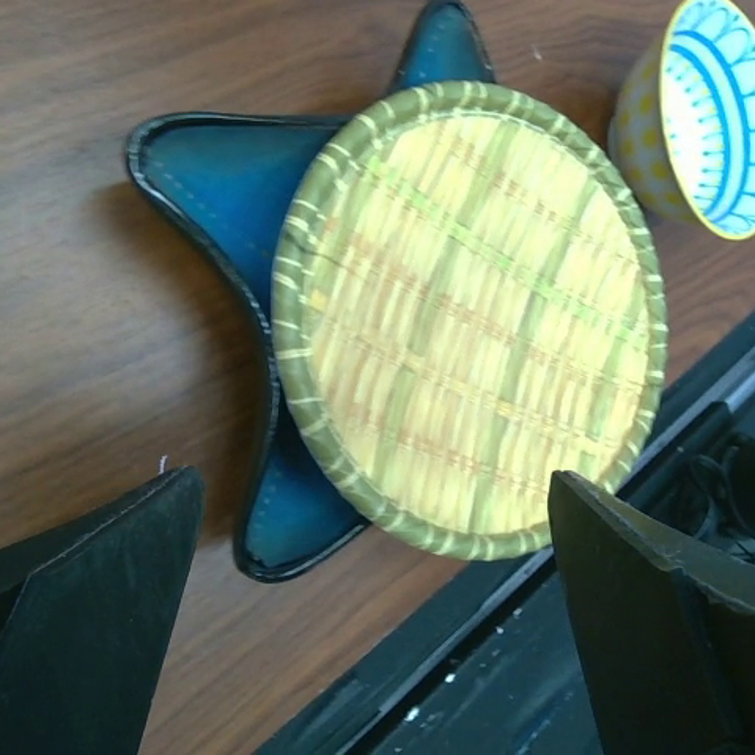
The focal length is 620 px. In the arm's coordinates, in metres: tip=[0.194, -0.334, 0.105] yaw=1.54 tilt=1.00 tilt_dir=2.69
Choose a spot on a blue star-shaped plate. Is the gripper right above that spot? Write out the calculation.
Blue star-shaped plate: at (220, 173)
Spot straight below the gripper: (283, 463)
Error right in the image ≈ -0.023 m
Error up in the image ≈ 0.088 m
Image right, in the arm's axes = (cos(yaw), sin(yaw)) = (cos(1.54), sin(1.54)) = (0.031, 1.000)
Image up, in the arm's axes = (-sin(yaw), cos(yaw)) = (-1.000, 0.031)
Move = error right · image right + error up · image up = -0.023 · (0.031, 1.000) + 0.088 · (-1.000, 0.031) = (-0.089, -0.020) m
Goal = tip + move = (0.194, -0.334) + (-0.089, -0.020) = (0.105, -0.354) m
Distance to move = √((-0.089)² + (-0.020)²) = 0.091 m
Lined up (within 0.02 m)? 0.091 ≥ 0.02, so no
